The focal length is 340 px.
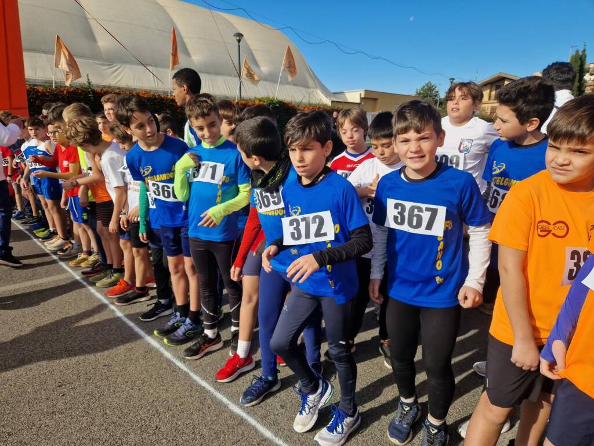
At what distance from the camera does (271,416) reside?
2326 mm

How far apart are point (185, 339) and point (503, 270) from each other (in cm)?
274

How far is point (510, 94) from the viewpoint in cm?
231

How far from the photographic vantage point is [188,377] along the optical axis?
108 inches

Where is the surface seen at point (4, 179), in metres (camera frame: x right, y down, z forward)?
(-4.27, -0.63, 5.03)

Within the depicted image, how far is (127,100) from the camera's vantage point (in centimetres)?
302

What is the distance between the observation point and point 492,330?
5.48 feet

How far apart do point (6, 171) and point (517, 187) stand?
960 centimetres

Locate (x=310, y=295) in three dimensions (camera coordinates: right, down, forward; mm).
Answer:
(78, 437, 2062)

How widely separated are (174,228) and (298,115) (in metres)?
1.72

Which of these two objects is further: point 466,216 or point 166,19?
point 166,19

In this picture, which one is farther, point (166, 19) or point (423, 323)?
point (166, 19)

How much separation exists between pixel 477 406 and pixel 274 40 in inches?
1889

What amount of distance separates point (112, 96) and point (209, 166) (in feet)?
7.65

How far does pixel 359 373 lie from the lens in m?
2.79

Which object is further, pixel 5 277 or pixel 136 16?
pixel 136 16

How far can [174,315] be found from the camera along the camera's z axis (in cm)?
364

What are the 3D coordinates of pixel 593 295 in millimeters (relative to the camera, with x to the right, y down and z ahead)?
(1076, 262, 1247)

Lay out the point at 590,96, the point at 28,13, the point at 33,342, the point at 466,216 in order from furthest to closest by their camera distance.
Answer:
the point at 28,13, the point at 33,342, the point at 466,216, the point at 590,96

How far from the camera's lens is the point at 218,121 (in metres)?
2.82

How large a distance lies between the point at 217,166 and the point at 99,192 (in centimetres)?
239

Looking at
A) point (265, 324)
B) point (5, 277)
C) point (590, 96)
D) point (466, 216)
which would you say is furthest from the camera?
point (5, 277)

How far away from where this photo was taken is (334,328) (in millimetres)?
2029
